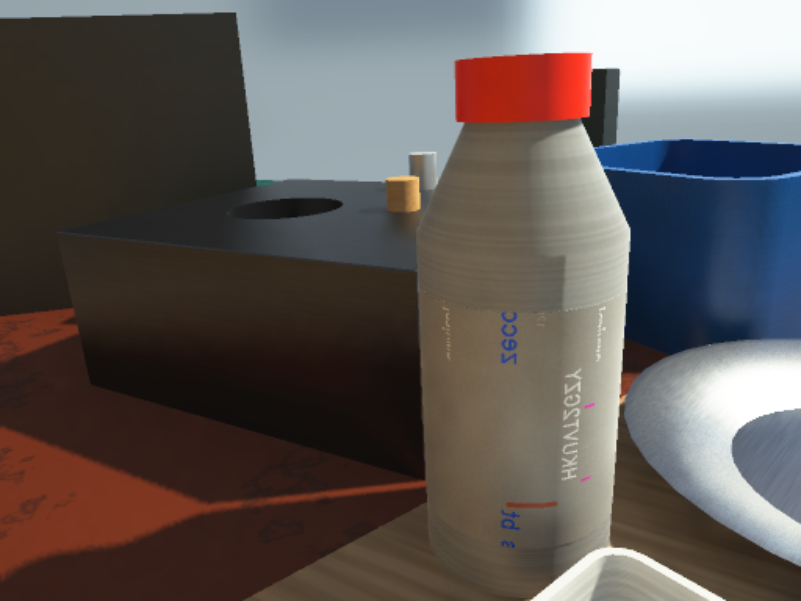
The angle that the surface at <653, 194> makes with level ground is 90 deg.
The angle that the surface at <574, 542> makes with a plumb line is 1 deg.
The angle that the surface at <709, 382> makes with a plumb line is 69 deg.
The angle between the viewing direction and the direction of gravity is 71 deg.
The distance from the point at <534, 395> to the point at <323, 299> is 8.7cm.
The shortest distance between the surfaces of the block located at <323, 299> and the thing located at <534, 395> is 1.1cm.
